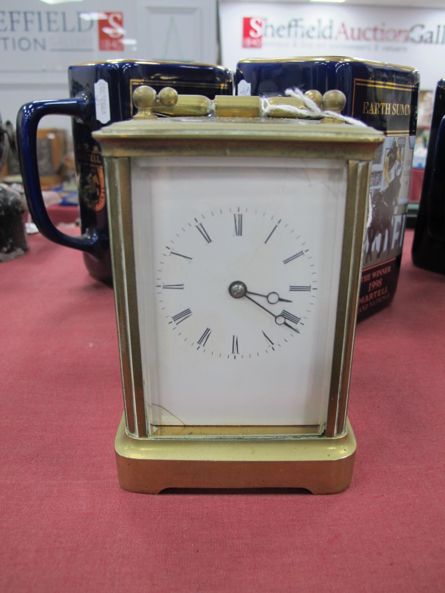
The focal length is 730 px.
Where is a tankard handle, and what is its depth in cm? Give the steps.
Location: (32, 168)
Edges: (38, 100), (61, 244)
Apparent size = √((61 - 38)² + (244 - 100)²) = 146 px
Actual size ≈ 6.1 cm
Depth = focal length · actual size / apparent size = 730 · 6.1 / 146 = 30.5 cm
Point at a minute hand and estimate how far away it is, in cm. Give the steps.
Location: (274, 315)
Edges: (244, 295), (299, 333)
Apparent size = √((299 - 244)² + (333 - 295)²) = 67 px
Actual size ≈ 2.0 cm
Depth = focal length · actual size / apparent size = 730 · 2.0 / 67 = 21.8 cm
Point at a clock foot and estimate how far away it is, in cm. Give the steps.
Location: (236, 463)
Edges: (116, 463), (353, 463)
Apparent size = 353 - 116 = 237 px
Actual size ≈ 7.1 cm
Depth = focal length · actual size / apparent size = 730 · 7.1 / 237 = 21.9 cm
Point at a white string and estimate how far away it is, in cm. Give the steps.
Location: (306, 109)
Edges: (261, 100), (365, 124)
Apparent size = √((365 - 261)² + (124 - 100)²) = 107 px
Actual size ≈ 3.1 cm
Depth = focal length · actual size / apparent size = 730 · 3.1 / 107 = 21.1 cm
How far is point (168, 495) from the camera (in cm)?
21.9
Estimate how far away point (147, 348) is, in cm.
21.6
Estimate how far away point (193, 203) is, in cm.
20.3
